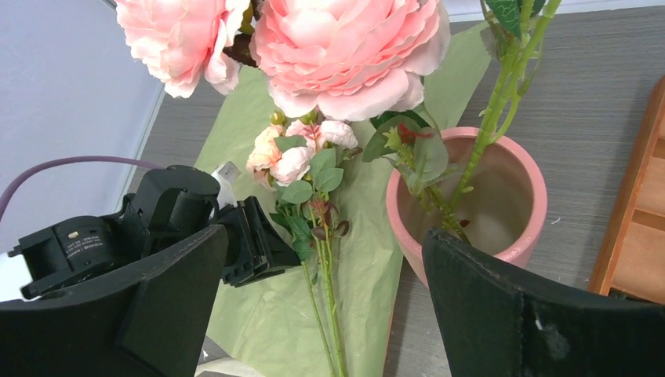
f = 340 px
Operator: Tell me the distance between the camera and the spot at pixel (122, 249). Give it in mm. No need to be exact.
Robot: 313 mm
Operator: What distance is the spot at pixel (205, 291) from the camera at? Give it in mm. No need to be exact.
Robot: 126 mm
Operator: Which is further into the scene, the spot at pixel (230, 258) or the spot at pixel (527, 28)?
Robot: the spot at pixel (230, 258)
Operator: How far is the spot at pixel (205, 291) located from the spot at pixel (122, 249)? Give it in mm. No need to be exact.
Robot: 238 mm
